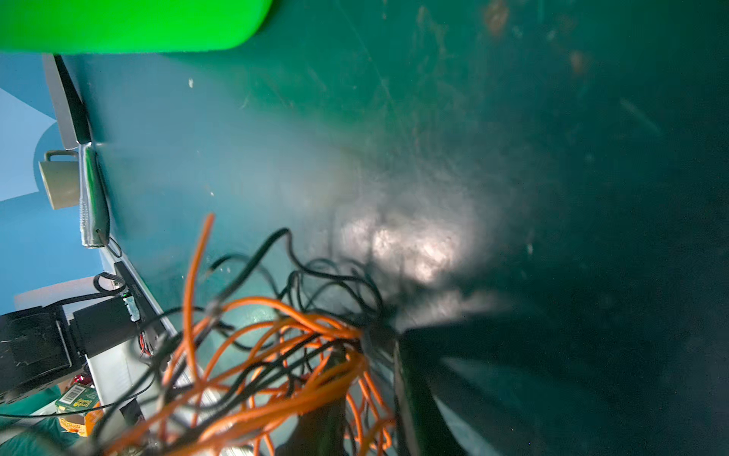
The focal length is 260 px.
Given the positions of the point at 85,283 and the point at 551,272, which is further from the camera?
the point at 85,283

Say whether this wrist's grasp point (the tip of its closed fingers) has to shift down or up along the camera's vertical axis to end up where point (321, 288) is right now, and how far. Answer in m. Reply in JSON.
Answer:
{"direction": "up", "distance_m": 0.019}

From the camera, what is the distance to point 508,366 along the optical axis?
0.074 m

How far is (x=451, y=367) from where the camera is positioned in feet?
0.281

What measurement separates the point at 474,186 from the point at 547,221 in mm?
19

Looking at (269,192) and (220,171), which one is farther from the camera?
(220,171)

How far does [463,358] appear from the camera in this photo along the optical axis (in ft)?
0.270

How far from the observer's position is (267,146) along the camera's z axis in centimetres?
12.1

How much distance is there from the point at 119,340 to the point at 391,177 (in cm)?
49.3

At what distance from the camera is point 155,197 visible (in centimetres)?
24.1

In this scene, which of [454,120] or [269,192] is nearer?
[454,120]

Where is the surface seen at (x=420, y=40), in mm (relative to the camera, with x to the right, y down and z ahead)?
(15, -45, 71)

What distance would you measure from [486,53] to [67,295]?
0.552 meters

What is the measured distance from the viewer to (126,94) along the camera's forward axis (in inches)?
9.18

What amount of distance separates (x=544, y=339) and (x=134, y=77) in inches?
12.20

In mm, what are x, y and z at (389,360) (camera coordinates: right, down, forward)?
(10, 54, 102)

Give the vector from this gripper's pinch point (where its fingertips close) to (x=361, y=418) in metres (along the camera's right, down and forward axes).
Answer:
(-0.002, 0.032, 0.016)

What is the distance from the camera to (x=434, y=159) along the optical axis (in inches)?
2.95

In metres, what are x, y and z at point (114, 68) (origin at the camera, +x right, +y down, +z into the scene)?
(-0.236, -0.128, 0.240)

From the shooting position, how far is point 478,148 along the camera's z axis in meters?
0.067

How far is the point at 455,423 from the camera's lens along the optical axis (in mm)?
90

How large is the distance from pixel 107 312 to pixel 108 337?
0.032m

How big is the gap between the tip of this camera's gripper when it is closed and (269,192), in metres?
0.084

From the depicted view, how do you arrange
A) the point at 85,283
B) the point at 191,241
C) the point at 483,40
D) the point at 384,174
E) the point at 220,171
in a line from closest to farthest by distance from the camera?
the point at 483,40
the point at 384,174
the point at 220,171
the point at 191,241
the point at 85,283

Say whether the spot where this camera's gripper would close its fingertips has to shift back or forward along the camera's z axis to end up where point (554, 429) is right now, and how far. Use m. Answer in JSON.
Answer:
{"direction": "back", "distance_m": 0.025}

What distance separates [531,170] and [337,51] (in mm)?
70

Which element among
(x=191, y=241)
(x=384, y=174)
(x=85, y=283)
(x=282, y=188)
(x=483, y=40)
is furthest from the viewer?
(x=85, y=283)
